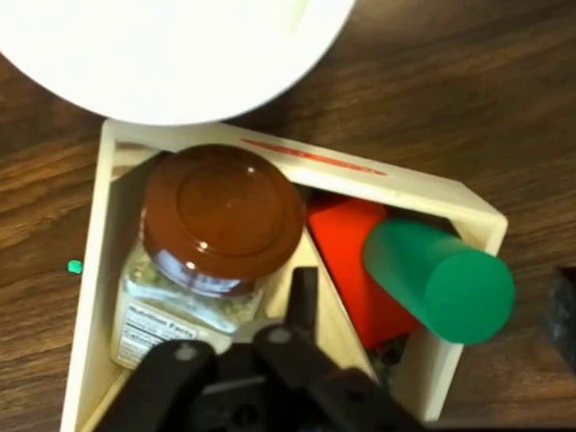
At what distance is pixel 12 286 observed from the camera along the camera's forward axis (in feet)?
0.855

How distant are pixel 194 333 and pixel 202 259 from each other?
40 mm

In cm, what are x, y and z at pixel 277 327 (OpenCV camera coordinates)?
(-0.2, 2.4, 12.3)

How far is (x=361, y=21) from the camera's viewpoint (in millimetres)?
226

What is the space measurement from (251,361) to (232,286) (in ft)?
0.119

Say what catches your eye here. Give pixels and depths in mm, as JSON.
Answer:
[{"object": "green block", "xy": [440, 282], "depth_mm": 156}, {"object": "brown-lidded jar", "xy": [223, 211], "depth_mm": 156}, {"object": "light wooden box", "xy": [92, 304], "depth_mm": 192}, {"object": "paper cup", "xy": [162, 87], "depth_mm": 126}, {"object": "red block", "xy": [354, 282], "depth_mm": 217}]

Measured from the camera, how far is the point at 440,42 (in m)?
0.226

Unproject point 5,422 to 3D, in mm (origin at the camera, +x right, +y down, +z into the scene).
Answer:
(-135, 99, 280)

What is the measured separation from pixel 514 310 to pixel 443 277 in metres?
0.118

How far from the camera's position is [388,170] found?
221 millimetres

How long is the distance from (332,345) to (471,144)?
103 mm

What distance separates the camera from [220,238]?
0.502 ft

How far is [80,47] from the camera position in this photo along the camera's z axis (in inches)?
4.91

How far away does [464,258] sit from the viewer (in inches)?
6.08

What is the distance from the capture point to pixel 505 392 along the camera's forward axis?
0.264 metres

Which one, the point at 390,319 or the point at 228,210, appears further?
the point at 390,319

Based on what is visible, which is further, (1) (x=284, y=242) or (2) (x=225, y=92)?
(1) (x=284, y=242)

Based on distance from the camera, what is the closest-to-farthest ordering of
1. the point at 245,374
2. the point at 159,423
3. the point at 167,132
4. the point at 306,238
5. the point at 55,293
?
the point at 159,423 → the point at 245,374 → the point at 167,132 → the point at 306,238 → the point at 55,293
